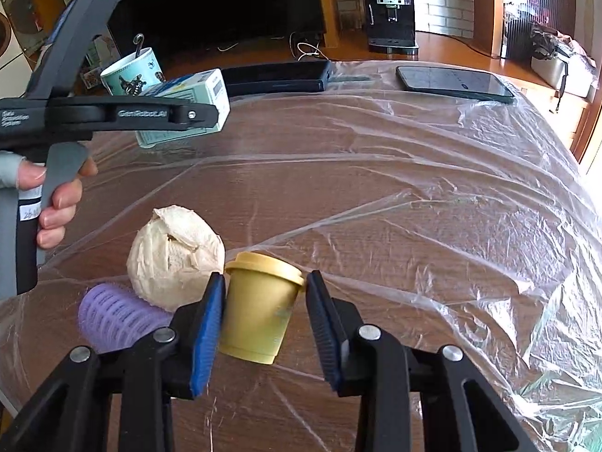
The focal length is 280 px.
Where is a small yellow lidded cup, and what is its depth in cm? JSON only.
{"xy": [260, 309], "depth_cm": 10.5}
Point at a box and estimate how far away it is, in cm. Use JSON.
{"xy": [208, 90], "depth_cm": 20.3}
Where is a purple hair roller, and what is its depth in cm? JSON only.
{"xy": [118, 317], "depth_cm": 11.8}
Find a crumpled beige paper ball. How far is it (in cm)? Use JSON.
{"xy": [174, 254], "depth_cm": 13.7}
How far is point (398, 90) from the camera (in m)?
0.25
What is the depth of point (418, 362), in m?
0.07
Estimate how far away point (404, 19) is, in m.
0.88
